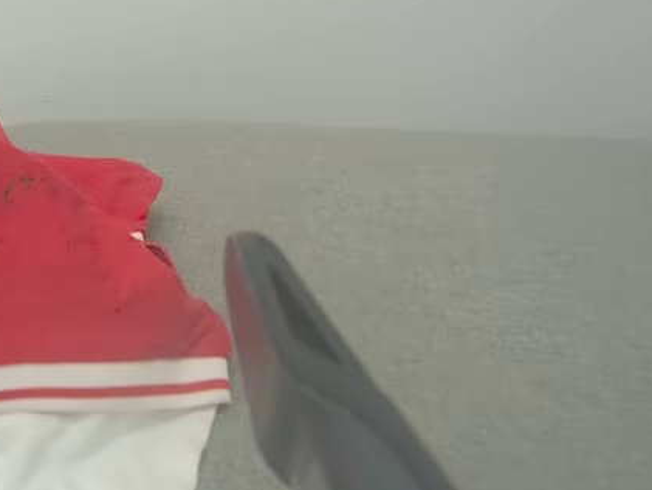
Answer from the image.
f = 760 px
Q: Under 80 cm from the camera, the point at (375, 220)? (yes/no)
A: Yes
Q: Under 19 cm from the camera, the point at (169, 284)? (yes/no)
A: No
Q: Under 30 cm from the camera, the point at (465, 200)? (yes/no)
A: No
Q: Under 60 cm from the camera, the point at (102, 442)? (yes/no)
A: Yes
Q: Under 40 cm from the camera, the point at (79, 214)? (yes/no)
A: Yes
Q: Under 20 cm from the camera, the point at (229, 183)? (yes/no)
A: No
